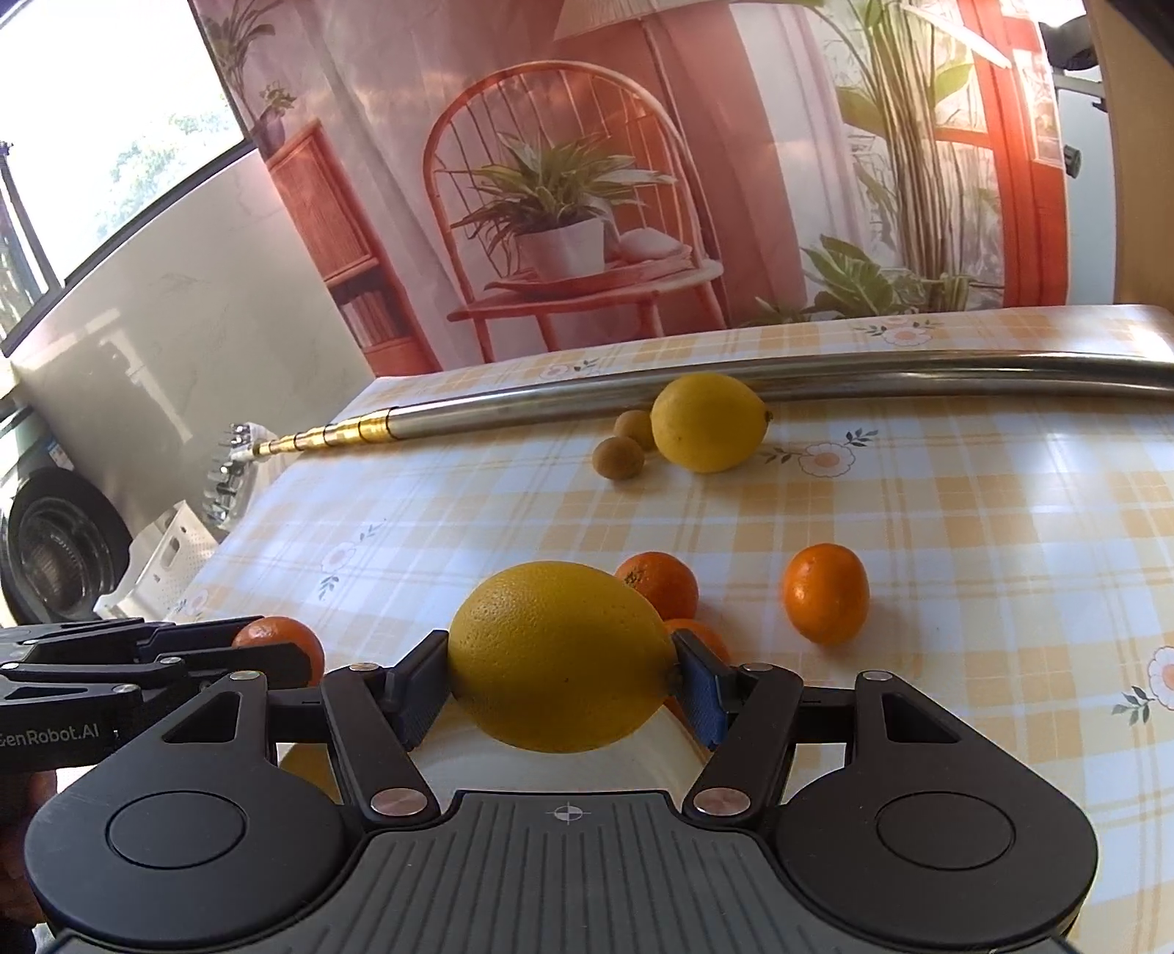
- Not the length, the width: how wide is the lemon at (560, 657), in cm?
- 5.3 cm.
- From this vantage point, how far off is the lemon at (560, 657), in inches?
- 4.6 in.
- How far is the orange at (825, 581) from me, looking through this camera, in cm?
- 18.5 cm.
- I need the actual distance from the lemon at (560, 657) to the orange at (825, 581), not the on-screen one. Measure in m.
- 0.118 m.
